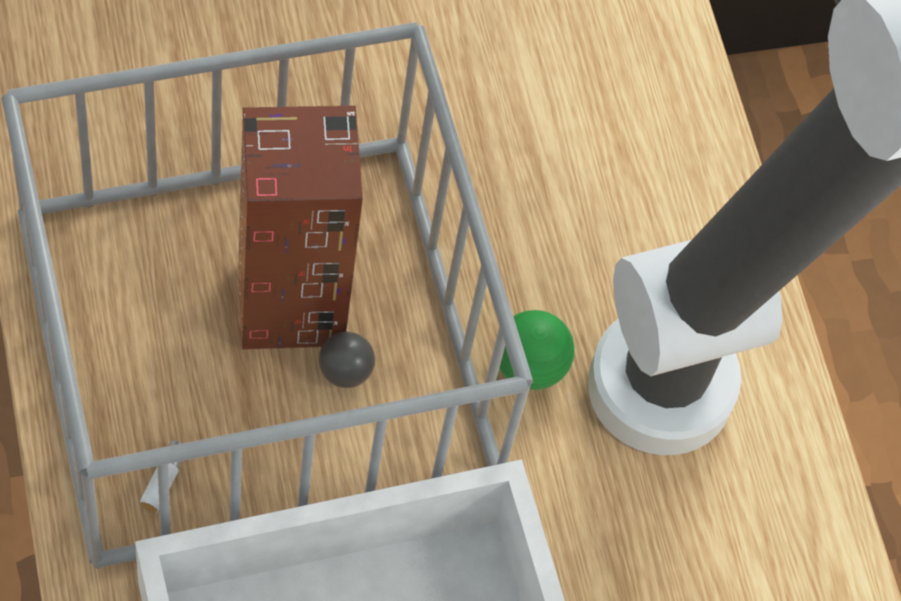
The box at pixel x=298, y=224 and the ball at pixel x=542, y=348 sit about 0.22 m from each other.
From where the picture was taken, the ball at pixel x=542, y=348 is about 1.58 m away.
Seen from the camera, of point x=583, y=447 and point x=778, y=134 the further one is point x=778, y=134.
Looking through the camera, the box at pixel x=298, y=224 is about 1.47 m away.
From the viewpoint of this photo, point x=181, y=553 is 1.47 m away.
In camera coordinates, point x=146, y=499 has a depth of 1.55 m.
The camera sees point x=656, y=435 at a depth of 1.59 m.
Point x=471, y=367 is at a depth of 1.62 m.
